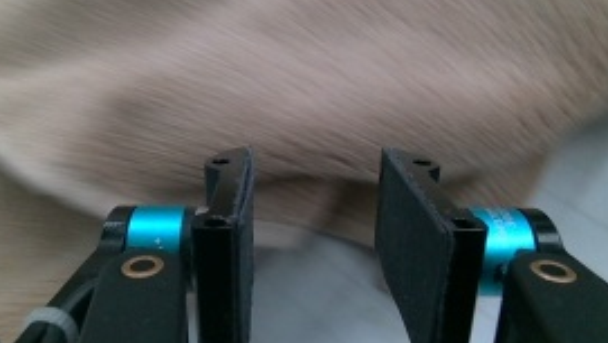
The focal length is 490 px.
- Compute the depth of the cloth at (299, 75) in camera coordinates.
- Approximately 6.8 inches.
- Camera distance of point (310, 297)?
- Approximately 6.7 inches.
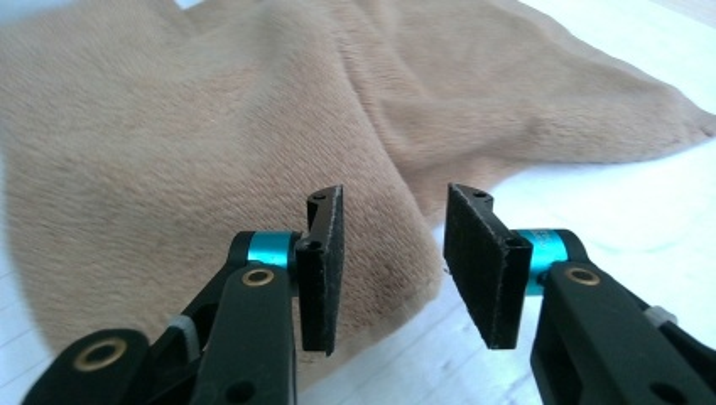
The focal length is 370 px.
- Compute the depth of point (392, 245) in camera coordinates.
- Approximately 6.2 inches.
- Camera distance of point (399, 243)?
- Approximately 6.2 inches.
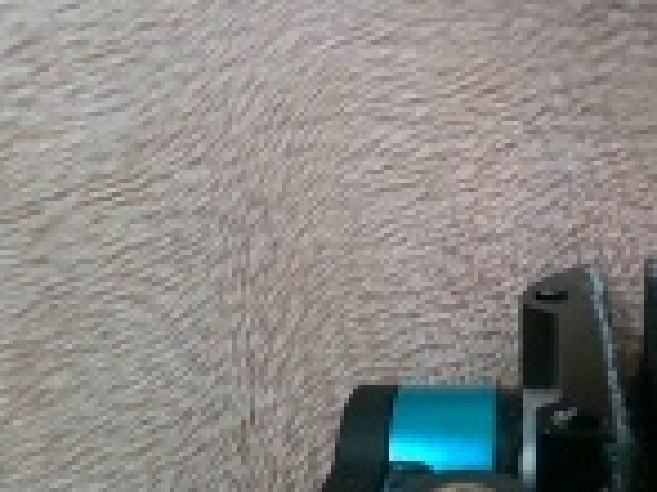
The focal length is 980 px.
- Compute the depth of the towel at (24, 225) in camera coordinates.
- Approximately 6.6 inches.
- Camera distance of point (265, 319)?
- Approximately 5.9 inches.
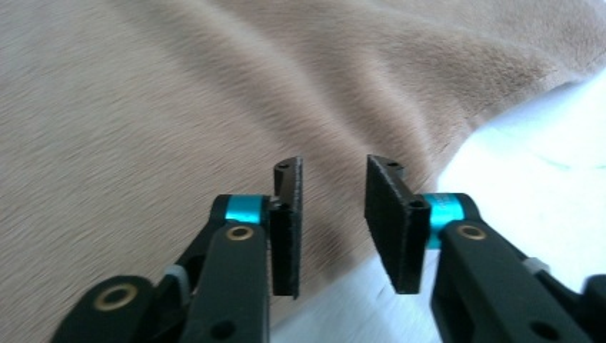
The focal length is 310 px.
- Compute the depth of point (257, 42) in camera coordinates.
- Approximately 6.9 inches.
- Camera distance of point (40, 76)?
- Approximately 6.6 inches.
